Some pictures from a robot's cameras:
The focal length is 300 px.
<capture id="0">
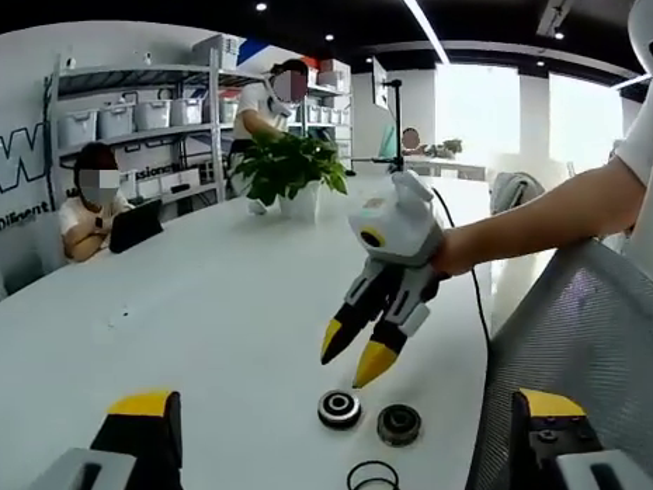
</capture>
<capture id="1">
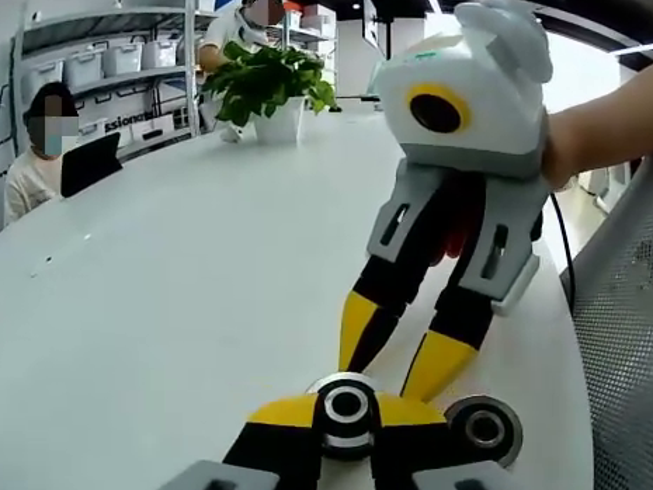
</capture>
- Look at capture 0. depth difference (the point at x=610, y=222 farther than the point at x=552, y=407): 6.2in
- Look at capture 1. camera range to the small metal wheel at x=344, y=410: 4.8in
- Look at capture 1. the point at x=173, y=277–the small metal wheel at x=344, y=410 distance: 8.0in
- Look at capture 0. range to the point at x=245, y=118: 57.3in
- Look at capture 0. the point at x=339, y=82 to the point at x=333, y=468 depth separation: 164.5in
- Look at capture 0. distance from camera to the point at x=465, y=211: 39.1in
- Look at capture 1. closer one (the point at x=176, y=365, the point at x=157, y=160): the point at x=176, y=365
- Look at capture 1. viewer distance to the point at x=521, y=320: 7.0in
